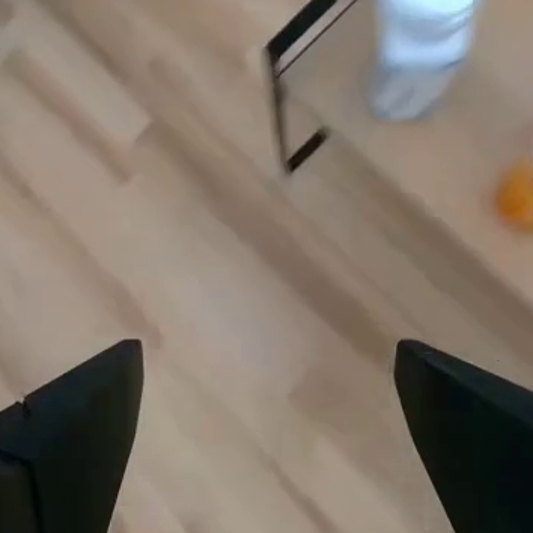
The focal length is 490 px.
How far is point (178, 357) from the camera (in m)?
0.431
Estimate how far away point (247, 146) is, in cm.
44.9
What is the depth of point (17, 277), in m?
0.470
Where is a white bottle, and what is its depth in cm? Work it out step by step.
Position in the image: (423, 24)
Endpoints: (376, 56), (460, 62)
Span in pixels = sqrt((460 - 376)^2 + (62 - 56)^2) = 84 px
Actual span: about 3.8 cm
Distance = focal length * actual span / span in pixels = 490 * 3.8 / 84 = 22.2 cm
